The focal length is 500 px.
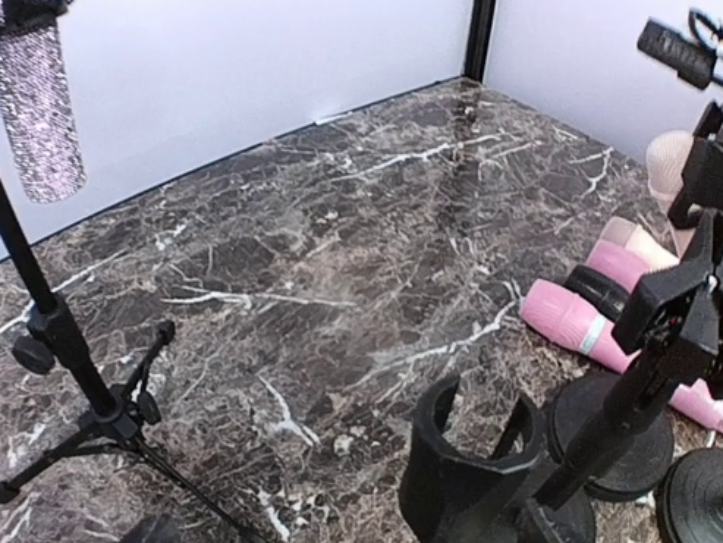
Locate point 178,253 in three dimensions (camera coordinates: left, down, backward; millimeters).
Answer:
(177, -18, -466)

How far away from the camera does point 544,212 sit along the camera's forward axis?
1.807ft

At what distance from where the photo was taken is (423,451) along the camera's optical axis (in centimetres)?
13.5

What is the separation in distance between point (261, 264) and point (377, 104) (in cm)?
37.6

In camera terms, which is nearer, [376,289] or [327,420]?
[327,420]

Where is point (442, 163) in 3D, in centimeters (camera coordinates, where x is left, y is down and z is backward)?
(-10.0, -13.3, -61.0)

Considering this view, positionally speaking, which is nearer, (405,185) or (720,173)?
(720,173)

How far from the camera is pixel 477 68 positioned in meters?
0.874

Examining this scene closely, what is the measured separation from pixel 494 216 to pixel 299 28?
342 millimetres

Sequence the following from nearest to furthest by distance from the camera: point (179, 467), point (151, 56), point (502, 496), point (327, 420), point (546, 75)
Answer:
point (502, 496) → point (179, 467) → point (327, 420) → point (151, 56) → point (546, 75)

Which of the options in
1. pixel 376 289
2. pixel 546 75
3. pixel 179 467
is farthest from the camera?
pixel 546 75

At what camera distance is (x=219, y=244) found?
0.478 m

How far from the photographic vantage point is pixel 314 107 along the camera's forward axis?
69.1 centimetres

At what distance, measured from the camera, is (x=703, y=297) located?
0.138m

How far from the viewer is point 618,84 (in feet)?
2.305

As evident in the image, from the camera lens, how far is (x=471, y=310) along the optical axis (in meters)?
0.435

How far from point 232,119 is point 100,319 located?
319 millimetres

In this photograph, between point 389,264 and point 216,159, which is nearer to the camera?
point 389,264

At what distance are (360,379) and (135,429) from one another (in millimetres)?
171

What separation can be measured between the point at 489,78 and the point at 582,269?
0.590 m

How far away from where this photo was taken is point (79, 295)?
1.369 ft

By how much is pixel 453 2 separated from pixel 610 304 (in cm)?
60.6

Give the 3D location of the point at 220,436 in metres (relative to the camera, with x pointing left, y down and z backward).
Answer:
(0.098, 0.116, -0.332)
